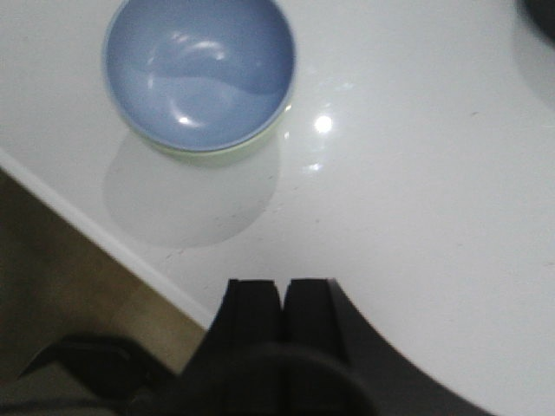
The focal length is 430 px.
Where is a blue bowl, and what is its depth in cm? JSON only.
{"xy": [199, 69], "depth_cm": 35.5}
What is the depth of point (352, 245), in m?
0.33
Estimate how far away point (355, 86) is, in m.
0.39
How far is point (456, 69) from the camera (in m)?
0.40
